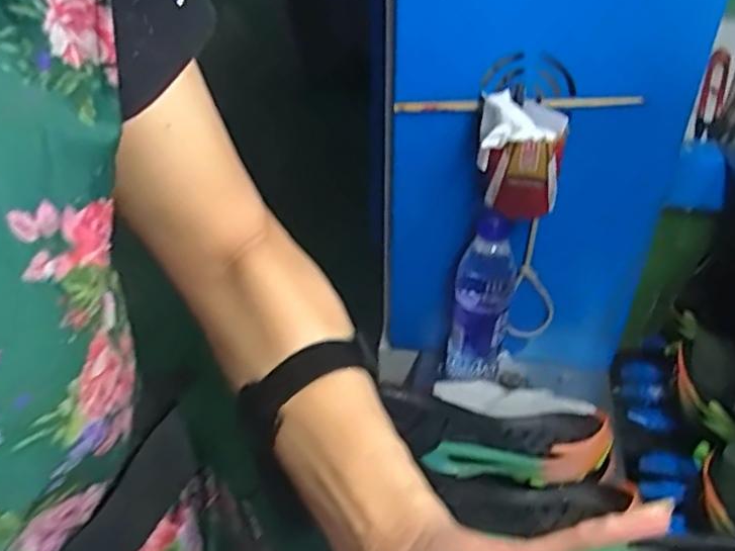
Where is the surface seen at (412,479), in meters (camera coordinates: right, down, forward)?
(0.023, 0.096, 0.303)

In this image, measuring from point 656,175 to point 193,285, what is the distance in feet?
1.539

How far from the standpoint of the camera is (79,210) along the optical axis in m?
0.223

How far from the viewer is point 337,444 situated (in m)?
0.319

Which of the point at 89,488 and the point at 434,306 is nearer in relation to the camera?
the point at 89,488

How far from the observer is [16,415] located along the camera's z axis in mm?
207

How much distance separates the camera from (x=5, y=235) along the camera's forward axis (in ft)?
0.650

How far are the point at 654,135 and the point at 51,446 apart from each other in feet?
1.858

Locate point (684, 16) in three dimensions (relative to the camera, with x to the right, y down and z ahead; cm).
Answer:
(27.8, -22.7, 50.6)

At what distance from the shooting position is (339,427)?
0.325m

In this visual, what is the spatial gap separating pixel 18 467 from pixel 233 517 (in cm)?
22.5

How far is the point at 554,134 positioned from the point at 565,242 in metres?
0.241

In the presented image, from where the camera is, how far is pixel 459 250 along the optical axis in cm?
75.2

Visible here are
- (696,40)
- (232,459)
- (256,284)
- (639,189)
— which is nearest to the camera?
(256,284)

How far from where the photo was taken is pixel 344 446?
12.51 inches

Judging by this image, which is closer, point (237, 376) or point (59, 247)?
point (59, 247)

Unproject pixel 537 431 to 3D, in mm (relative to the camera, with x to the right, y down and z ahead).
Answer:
(173, 157, 623)

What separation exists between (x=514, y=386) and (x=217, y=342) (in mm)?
435

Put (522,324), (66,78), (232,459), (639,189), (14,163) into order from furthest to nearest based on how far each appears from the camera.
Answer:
1. (522,324)
2. (639,189)
3. (232,459)
4. (66,78)
5. (14,163)

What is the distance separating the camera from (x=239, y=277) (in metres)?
0.378

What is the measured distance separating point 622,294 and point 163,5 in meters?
0.604

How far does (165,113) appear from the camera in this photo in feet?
0.987
